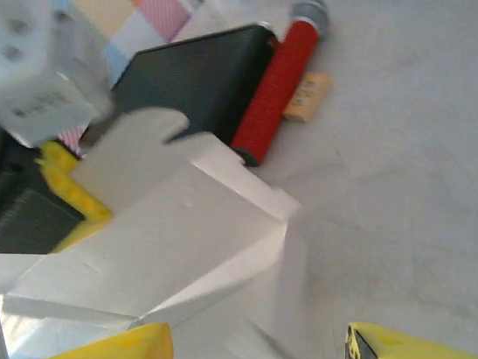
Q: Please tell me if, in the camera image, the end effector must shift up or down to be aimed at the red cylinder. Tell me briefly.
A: Should be up.
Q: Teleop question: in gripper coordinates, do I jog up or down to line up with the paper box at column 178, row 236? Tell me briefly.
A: Move down.
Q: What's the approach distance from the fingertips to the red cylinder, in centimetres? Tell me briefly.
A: Close to 34.3 cm.
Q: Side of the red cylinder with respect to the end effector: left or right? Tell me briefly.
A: The red cylinder? right.
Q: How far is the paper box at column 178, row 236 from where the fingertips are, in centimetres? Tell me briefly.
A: Approximately 18.9 cm.
